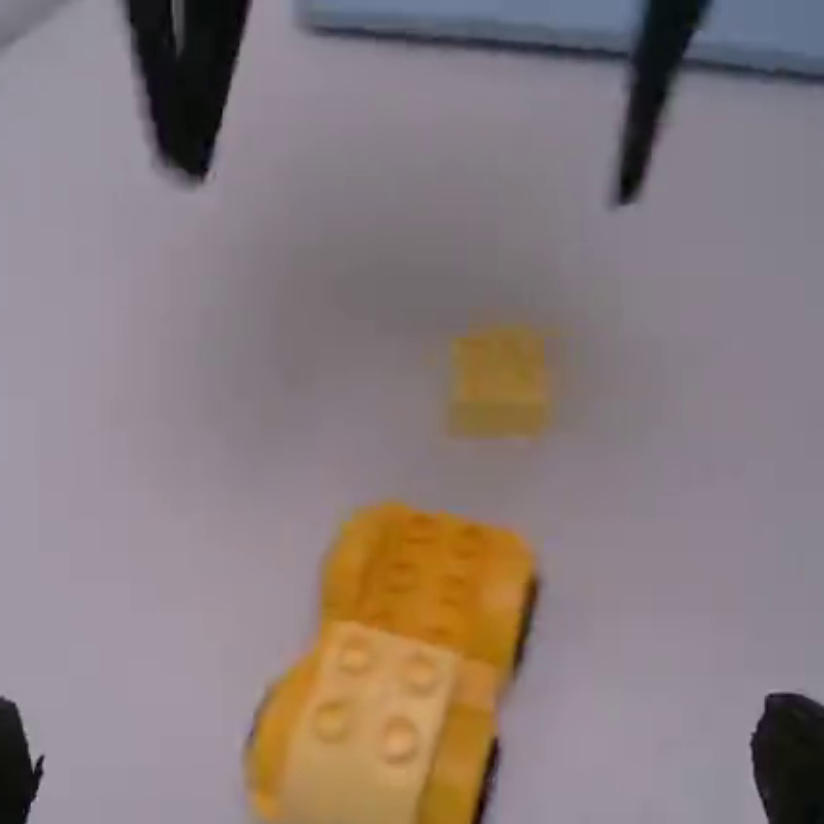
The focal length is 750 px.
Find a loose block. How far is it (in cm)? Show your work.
Position in the image: (501, 380)
Endpoints: (501, 326), (501, 435)
Size in pixels = 435 - 326 = 109 px
Physical size ≈ 4.1 cm
Depth = focal length · physical size / size in pixels = 750 · 4.1 / 109 = 28.2 cm
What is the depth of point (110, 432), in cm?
28.2
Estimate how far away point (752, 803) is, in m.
0.191
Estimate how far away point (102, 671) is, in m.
0.226
